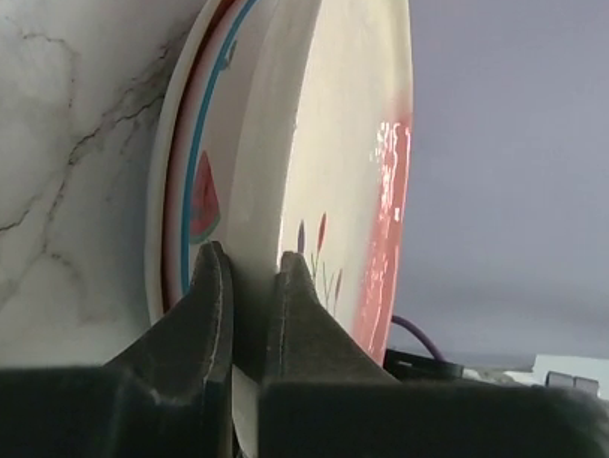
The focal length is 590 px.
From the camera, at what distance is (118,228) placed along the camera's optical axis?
223mm

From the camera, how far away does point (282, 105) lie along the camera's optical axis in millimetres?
129

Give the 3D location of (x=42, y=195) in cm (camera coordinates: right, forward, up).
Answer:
(-8.2, 18.1, 1.1)

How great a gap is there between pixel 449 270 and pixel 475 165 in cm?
15.0

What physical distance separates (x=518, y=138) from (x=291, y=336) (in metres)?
0.582

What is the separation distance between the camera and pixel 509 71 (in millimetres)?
577

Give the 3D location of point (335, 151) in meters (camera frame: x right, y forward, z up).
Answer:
(0.011, 0.213, 0.028)

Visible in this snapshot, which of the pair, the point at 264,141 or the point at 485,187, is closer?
the point at 264,141

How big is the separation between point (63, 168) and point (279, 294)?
11.0 cm

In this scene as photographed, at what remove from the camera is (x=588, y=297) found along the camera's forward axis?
70.8 centimetres

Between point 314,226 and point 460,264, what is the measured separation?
0.561 m

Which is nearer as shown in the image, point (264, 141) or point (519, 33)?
point (264, 141)

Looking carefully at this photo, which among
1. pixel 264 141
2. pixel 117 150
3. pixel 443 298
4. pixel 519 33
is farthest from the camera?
pixel 443 298

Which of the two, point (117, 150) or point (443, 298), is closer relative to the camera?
point (117, 150)

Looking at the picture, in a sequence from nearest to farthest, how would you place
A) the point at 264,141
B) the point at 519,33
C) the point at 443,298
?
1. the point at 264,141
2. the point at 519,33
3. the point at 443,298

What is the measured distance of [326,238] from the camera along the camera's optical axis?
8.51 inches

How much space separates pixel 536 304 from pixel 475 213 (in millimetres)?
150

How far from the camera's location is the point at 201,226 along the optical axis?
0.195 m

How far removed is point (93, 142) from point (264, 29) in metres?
0.074

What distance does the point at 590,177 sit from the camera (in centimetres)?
62.0

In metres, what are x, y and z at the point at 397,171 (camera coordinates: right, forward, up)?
(0.045, 0.284, 0.028)

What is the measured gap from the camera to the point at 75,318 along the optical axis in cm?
20.9

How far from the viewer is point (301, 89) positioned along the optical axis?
0.424 ft
